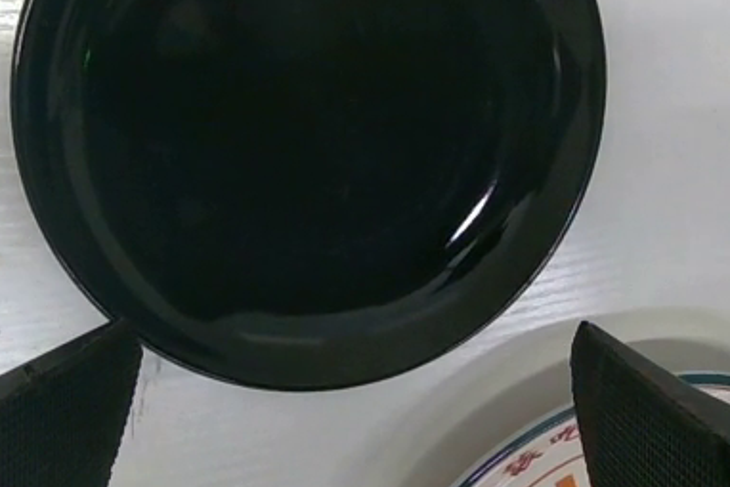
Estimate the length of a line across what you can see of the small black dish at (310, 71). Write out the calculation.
Real size ≈ 14.7 cm
Edge pixels: (12, 87), (602, 87)
Size in the image = 602 − 12 = 590 px
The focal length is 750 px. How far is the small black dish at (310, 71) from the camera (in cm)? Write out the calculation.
Distance = focal length × real size ÷ size in the image = 750 × 14.7 ÷ 590 = 18.7 cm
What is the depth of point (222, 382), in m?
0.222
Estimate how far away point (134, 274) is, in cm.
18.6
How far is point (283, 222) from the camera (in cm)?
19.9
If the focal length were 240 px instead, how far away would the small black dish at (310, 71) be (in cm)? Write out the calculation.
Distance = focal length × real size ÷ size in the image = 240 × 14.7 ÷ 590 = 6.0 cm
